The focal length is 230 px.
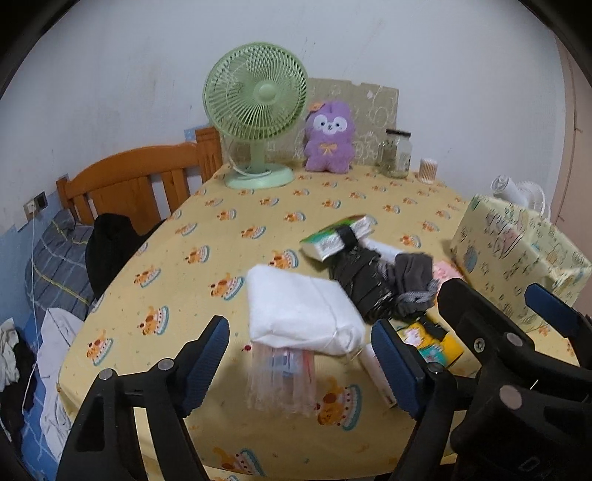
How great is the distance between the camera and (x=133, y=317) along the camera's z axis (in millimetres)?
196

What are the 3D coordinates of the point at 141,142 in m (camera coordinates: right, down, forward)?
(-0.573, -0.425, 0.607)

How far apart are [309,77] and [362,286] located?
0.652 metres

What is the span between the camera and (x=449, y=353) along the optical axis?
13.9cm

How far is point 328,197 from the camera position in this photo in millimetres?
445

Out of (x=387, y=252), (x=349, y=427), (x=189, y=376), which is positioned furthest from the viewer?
(x=387, y=252)

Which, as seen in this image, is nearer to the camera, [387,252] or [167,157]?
[387,252]

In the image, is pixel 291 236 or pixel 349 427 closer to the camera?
pixel 349 427

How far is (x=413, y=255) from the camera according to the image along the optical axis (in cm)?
19.2

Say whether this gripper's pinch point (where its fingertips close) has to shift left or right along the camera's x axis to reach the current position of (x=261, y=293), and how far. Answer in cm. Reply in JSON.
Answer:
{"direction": "left", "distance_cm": 2.6}

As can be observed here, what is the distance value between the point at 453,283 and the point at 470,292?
0.011 metres

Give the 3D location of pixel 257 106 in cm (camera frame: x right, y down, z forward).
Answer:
(-7.7, -28.2, 34.9)

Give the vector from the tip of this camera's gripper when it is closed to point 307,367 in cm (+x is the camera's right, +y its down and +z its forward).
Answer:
(0.7, 4.5, 2.3)

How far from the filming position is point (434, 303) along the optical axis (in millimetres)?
184

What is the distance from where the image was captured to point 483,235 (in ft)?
0.664

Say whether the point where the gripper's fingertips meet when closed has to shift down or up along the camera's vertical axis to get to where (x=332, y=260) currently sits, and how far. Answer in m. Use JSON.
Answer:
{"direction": "up", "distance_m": 0.033}

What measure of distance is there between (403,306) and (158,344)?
229 mm

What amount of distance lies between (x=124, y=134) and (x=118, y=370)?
0.872m

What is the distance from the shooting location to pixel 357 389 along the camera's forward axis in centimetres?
14.9

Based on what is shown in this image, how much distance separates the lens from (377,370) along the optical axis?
14.3cm

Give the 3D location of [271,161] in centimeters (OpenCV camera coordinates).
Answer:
(-8.9, -31.3, 68.4)

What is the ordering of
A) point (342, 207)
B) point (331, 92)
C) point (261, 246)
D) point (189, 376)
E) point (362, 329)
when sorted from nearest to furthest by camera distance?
point (189, 376) < point (362, 329) < point (261, 246) < point (342, 207) < point (331, 92)

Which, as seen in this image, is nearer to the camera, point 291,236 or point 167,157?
point 291,236

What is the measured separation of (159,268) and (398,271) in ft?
0.941

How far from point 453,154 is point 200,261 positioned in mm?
867

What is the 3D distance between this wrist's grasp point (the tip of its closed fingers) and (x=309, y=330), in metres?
0.026

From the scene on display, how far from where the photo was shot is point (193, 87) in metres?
0.516
